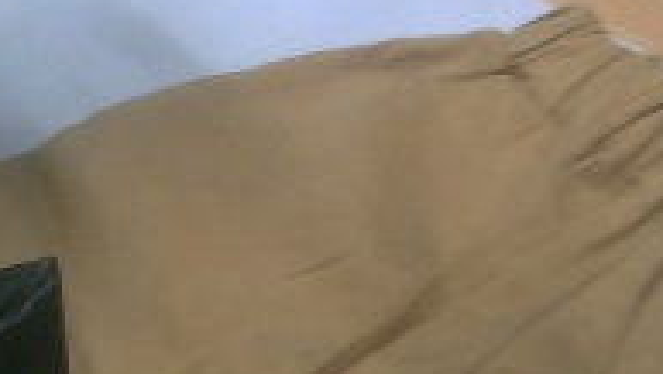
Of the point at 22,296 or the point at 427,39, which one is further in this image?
the point at 427,39

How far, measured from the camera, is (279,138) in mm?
299

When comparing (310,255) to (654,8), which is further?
(654,8)

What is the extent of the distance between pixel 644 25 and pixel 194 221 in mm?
248

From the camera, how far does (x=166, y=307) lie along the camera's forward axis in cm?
23.5

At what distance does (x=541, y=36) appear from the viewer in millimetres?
326

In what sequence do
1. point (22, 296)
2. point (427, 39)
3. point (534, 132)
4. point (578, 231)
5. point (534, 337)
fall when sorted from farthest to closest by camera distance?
1. point (427, 39)
2. point (534, 132)
3. point (578, 231)
4. point (534, 337)
5. point (22, 296)

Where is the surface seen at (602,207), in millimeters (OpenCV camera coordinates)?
(93, 8, 258)

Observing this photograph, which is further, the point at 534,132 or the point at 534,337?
the point at 534,132

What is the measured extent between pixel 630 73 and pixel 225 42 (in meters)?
0.177

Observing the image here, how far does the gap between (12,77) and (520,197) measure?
23.6 cm

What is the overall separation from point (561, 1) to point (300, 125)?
175 millimetres

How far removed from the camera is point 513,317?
225 millimetres

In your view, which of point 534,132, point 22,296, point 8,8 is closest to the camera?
point 22,296

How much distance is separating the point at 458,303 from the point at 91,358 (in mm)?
114

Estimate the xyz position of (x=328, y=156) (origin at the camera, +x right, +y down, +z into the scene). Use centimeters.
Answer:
(-0.1, -1.1, 29.0)

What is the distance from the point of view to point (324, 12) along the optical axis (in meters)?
0.369

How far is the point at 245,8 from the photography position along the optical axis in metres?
0.378

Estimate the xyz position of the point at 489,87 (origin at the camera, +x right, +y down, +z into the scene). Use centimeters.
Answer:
(6.5, -4.0, 31.4)

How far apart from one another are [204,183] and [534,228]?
0.120 m

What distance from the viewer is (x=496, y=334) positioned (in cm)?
22.1

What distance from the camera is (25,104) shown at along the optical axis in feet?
1.088

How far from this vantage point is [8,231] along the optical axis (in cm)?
27.1
